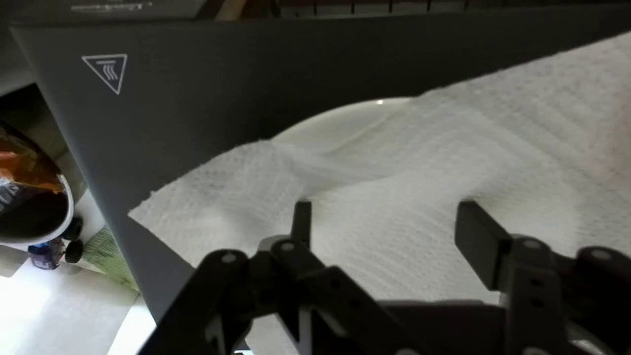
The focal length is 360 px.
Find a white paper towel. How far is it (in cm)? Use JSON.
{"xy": [511, 139], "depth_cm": 14.0}
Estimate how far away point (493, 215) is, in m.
0.16
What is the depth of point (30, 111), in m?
0.32
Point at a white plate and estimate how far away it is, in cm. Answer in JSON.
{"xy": [323, 129], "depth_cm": 13.7}
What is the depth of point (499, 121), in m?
0.14
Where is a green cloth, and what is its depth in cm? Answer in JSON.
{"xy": [101, 252], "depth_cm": 47.1}
